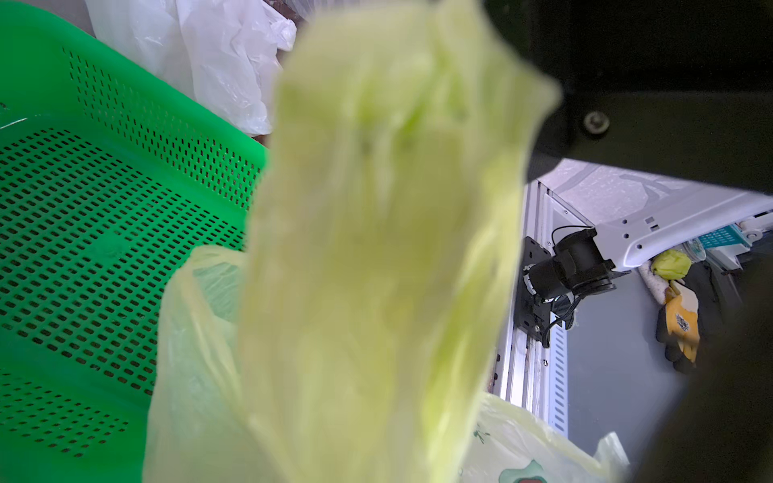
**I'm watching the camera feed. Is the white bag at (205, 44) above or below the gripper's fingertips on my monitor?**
The white bag at (205, 44) appears above the gripper's fingertips in the image.

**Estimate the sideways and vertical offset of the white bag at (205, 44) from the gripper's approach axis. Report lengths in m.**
The gripper should go 0.172 m to the left and 0.128 m up.

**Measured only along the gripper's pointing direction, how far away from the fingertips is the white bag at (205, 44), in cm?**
About 25.0 cm, forward only.

